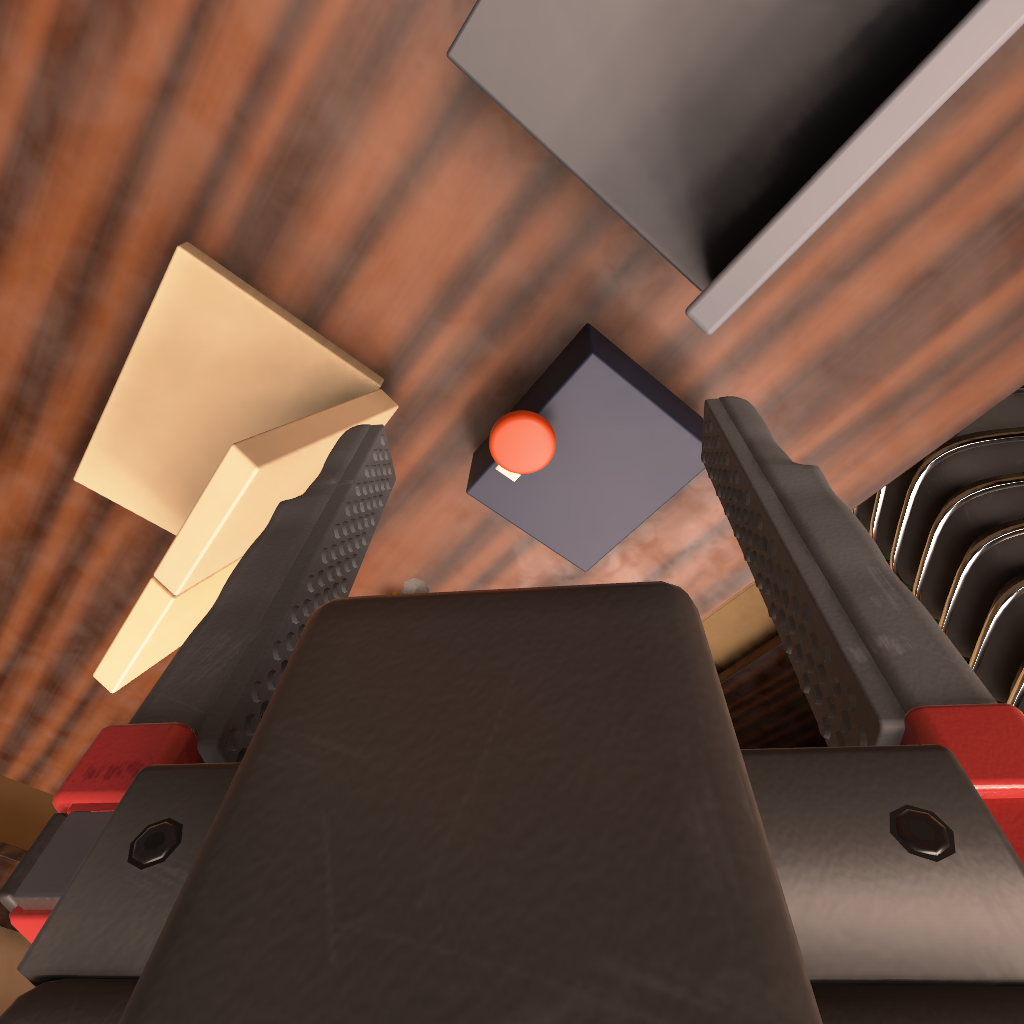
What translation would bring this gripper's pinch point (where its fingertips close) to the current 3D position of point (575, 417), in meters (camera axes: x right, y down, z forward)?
(0.035, -0.046, 0.268)

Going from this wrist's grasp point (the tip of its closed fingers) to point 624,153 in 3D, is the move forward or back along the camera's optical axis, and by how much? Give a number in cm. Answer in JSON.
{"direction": "forward", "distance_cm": 16.1}

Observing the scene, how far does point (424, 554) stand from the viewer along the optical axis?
58.8cm

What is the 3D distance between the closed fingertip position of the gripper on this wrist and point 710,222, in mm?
244

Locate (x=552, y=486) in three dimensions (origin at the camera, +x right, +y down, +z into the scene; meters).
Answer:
(0.030, -0.019, 0.468)

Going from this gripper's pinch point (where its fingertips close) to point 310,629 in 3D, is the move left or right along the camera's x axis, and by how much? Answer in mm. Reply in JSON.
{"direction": "left", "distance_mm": 24}

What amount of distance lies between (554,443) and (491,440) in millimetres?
41

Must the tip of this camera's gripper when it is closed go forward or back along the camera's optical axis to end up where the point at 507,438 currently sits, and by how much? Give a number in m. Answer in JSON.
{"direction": "forward", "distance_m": 0.249}

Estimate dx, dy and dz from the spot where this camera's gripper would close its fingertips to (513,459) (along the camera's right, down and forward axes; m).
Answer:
(-0.007, -0.016, 0.257)

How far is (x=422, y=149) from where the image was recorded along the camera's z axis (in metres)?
0.402

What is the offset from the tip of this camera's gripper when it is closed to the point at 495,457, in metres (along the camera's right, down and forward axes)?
(-0.019, -0.017, 0.257)

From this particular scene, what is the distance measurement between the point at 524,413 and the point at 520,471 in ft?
0.133

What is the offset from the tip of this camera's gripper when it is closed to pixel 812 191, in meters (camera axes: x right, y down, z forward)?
(0.079, -0.074, 0.019)

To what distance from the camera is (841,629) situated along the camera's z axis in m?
0.088

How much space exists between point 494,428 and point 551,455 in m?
0.042

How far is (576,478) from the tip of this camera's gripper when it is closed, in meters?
0.299

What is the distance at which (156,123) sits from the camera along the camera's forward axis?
1.315 ft

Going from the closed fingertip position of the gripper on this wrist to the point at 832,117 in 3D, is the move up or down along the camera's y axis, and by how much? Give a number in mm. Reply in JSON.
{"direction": "up", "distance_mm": 175}

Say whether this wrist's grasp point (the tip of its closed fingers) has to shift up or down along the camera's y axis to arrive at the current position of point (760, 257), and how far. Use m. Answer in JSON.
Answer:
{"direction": "up", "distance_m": 0.059}

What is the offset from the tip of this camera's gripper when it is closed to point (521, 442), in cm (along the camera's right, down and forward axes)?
(-0.2, -2.7, 25.0)
